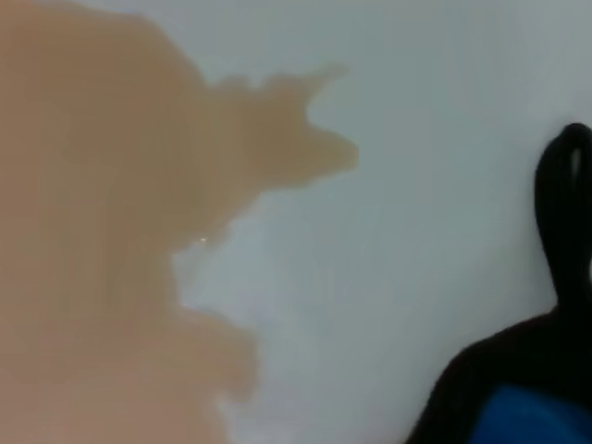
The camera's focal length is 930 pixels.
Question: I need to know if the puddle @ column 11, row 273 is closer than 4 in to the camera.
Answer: no

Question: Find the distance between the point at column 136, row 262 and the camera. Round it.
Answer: 7 in

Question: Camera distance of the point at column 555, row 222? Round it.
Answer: 7 in

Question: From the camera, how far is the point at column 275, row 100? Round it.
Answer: 8 in

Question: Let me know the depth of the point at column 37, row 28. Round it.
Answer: 8 in

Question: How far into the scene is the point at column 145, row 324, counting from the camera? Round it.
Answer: 7 in

